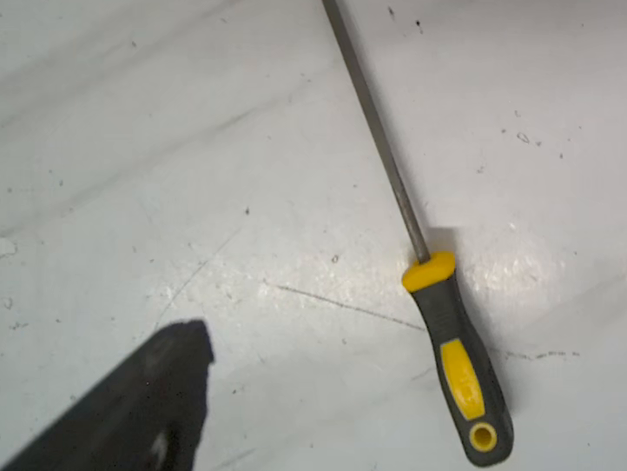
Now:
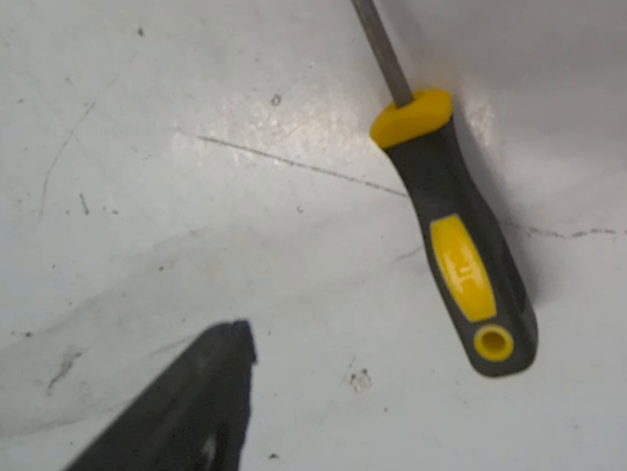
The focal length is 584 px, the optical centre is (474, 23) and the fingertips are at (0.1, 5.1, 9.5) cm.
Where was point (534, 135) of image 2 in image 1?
[509, 283]
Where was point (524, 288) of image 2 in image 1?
[504, 397]
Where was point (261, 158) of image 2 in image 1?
[321, 301]
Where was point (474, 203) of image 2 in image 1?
[470, 331]
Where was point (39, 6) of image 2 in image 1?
[179, 193]
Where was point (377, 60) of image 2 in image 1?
[407, 230]
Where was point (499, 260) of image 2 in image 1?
[487, 374]
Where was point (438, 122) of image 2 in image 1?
[447, 272]
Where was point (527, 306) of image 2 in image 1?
[506, 410]
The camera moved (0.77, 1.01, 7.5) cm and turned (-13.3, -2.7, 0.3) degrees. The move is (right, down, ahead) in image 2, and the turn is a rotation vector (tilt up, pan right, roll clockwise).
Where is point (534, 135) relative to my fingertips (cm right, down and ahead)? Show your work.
Match in image 1: (509, 283)
Lens distortion: small
With the camera's turn undone = (509, 283) rotated by (13.3, 2.7, -0.3) degrees = (534, 134)
Disparity in y = 134 - 135 = -1 px, too small to triangulate
Estimated depth ≈ 12.4 cm
Right of the camera ≈ 1.3 cm
Down from the camera ≈ 2.2 cm
Offset = (right, down, depth) - fingertips = (1.3, 2.2, 12.4) - (0.1, 5.1, 9.5) = (1.2, -2.9, 2.9) cm
Between the fingers? no
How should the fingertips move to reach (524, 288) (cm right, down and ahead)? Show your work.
Match in image 1: (504, 397)
Lens distortion: small, but non-square pixels can throw off triangulation
Estimated depth ≈ 12.8 cm
Right of the camera ≈ 1.1 cm
Down from the camera ≈ 5.4 cm
Offset = (right, down, depth) - fingertips = (1.1, 5.4, 12.8) - (0.1, 5.1, 9.5) = (1.0, 0.3, 3.3) cm
Between the fingers? no
